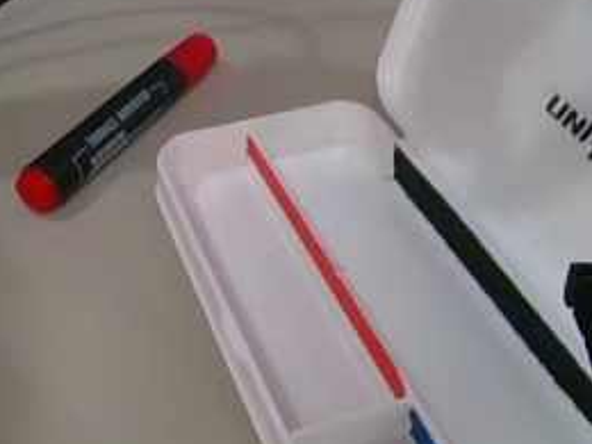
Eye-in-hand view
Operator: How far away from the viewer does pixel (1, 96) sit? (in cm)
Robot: Around 39.4 cm.
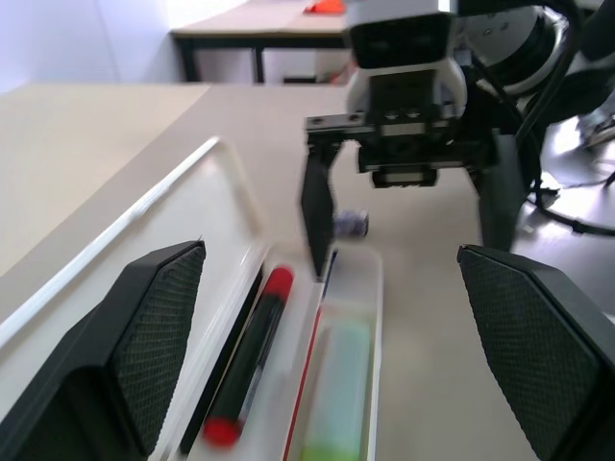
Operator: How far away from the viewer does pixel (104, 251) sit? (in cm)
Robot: Around 15.0 cm.
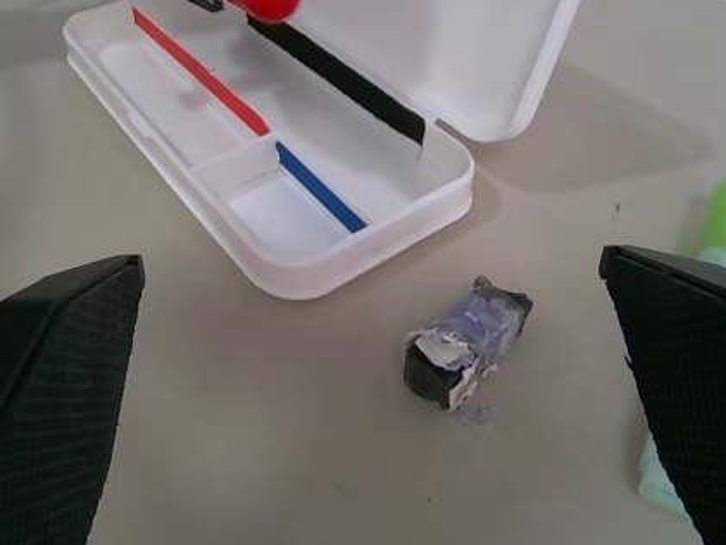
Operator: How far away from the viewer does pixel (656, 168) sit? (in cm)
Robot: Around 27.3 cm.
